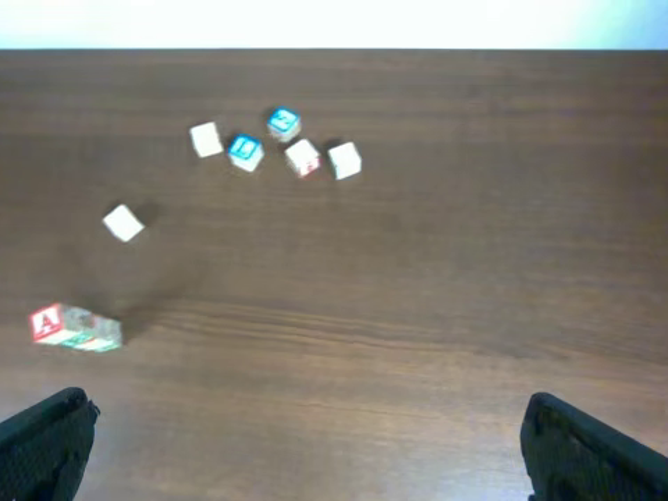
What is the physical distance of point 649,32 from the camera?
2.023 feet

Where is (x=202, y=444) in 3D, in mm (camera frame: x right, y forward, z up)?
(-147, 495, -217)

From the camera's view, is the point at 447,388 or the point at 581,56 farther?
the point at 581,56

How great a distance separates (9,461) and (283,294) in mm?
482

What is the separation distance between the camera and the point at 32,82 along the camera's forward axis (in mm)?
661

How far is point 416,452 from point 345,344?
13.7 centimetres

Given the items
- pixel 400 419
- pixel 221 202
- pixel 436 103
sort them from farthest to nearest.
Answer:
pixel 436 103, pixel 221 202, pixel 400 419

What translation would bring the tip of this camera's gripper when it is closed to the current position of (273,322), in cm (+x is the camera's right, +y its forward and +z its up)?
(-6.7, 44.2, -5.1)

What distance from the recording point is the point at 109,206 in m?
0.590

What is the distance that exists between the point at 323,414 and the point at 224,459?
12.0cm

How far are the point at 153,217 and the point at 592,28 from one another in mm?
632

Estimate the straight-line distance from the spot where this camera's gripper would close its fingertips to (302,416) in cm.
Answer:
43.6

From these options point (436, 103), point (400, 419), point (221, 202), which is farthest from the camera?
point (436, 103)

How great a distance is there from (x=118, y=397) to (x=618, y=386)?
56.1 cm

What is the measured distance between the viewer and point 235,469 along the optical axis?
487 mm

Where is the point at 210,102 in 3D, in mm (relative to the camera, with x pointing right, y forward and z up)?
(-178, 639, 214)

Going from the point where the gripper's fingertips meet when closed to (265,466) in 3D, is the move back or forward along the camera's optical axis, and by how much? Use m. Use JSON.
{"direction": "forward", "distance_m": 0.393}

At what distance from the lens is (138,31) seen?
0.637 metres

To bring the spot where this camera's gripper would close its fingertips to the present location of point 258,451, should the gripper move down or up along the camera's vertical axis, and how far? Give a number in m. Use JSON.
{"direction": "down", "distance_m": 0.187}

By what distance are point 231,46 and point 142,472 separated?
22.96 inches

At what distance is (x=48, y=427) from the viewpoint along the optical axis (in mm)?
76

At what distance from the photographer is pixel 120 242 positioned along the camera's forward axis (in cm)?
57.3

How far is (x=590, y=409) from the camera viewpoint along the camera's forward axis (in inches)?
19.76

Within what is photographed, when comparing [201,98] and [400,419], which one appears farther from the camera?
[201,98]

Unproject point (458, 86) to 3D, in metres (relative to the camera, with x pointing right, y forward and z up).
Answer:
(0.172, 0.636, 0.227)

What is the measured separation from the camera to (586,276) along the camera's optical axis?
54.9 cm

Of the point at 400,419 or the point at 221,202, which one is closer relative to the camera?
the point at 400,419
